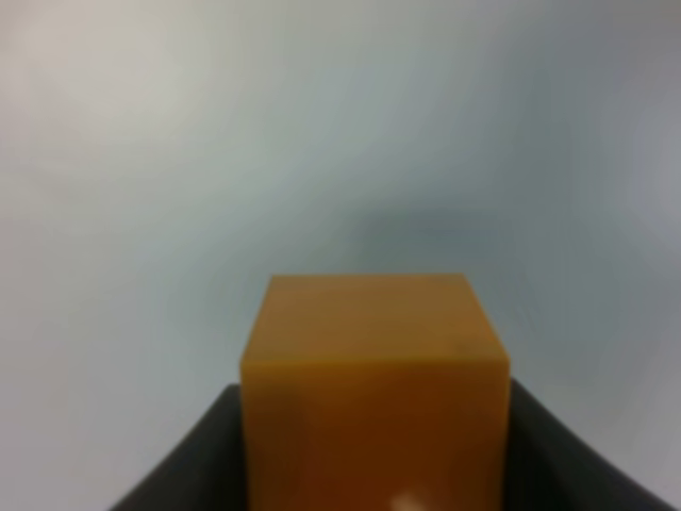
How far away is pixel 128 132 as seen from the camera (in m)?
0.178

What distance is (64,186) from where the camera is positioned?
0.594 feet

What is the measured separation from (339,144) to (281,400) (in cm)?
9.7

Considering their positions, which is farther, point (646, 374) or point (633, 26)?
point (646, 374)

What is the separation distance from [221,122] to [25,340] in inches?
3.44

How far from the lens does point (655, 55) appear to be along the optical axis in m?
0.184

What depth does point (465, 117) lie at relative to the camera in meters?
0.184

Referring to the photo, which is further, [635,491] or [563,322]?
[563,322]

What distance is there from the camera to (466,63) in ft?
0.591

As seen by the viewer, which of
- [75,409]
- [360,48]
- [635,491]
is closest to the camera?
[635,491]

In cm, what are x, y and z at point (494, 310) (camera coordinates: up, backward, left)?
(-1.7, -20.3, -4.7)

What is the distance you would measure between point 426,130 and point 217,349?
91mm

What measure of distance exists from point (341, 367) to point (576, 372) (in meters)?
0.132

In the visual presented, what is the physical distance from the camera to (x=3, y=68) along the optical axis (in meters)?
0.171

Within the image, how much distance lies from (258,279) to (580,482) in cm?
11.6

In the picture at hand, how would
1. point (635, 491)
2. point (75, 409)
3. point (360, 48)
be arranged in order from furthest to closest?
1. point (75, 409)
2. point (360, 48)
3. point (635, 491)

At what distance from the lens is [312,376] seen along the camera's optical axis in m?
0.104

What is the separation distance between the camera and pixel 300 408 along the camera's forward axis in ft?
0.344

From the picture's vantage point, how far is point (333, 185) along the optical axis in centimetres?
18.7

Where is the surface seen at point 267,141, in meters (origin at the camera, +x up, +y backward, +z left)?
(0.032, -0.182, 0.021)

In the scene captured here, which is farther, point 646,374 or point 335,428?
point 646,374

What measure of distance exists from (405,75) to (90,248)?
102 millimetres

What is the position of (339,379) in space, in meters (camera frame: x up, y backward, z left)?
(-0.020, -0.104, 0.000)
